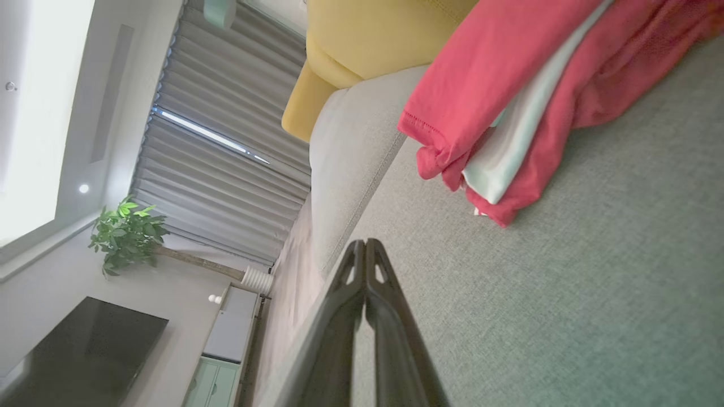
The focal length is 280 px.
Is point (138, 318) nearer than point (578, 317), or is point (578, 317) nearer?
point (578, 317)

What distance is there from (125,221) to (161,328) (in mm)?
1239

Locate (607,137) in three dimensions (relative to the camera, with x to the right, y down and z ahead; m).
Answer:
(0.126, -0.045, 0.138)

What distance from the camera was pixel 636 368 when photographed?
0.098 m

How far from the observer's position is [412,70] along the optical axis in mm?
616

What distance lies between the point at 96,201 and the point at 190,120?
62.14 inches

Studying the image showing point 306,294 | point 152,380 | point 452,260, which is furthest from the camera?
point 152,380

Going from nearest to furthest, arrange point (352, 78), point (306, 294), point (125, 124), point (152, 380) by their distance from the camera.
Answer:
point (352, 78) < point (306, 294) < point (152, 380) < point (125, 124)

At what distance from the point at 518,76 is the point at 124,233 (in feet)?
12.032

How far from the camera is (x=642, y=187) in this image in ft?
0.387

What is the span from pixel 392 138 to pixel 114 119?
154.33 inches

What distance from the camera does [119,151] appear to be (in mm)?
3234

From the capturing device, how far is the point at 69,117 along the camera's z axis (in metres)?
2.403

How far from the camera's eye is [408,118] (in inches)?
9.59

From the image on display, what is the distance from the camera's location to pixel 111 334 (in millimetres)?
2233

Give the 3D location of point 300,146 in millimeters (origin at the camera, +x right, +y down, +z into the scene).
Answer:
(-793, -1030, 3590)

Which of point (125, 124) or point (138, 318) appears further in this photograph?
point (125, 124)

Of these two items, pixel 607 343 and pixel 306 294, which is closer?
pixel 607 343

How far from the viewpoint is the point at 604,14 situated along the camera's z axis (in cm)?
11.9

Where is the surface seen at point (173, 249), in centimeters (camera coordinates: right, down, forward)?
(-219.7, 27.7, 322.0)

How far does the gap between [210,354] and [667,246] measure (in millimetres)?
2739

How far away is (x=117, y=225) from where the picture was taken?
9.275 ft

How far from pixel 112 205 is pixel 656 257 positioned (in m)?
4.726
